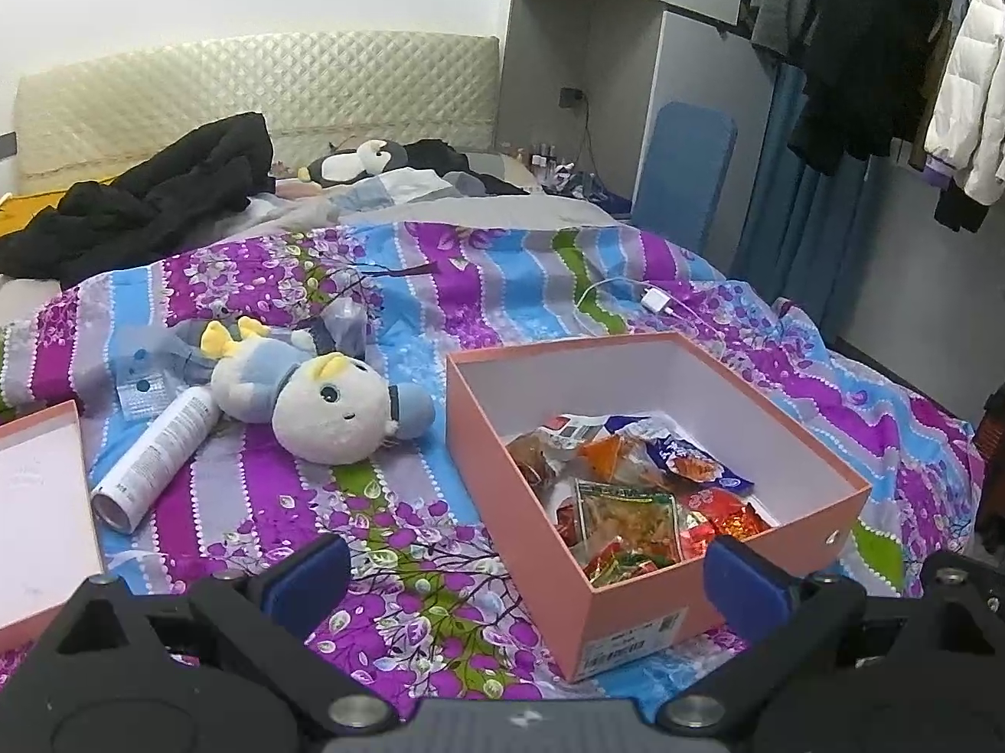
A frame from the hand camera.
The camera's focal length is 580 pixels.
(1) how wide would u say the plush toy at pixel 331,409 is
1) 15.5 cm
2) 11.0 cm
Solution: 2
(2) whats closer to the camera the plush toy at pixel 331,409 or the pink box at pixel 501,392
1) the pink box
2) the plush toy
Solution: 2
